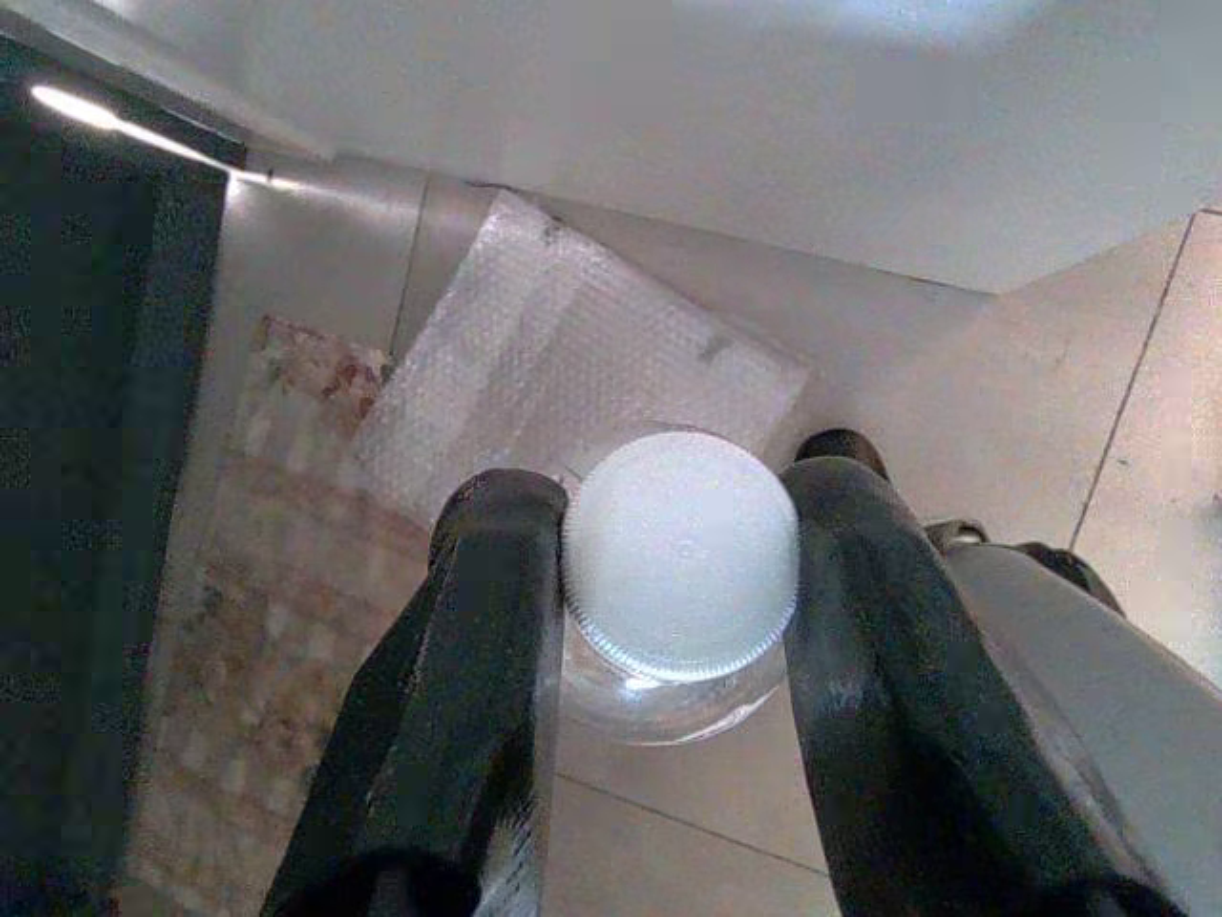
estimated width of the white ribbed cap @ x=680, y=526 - 2.6 cm.
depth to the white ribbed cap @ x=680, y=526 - 8.6 cm.
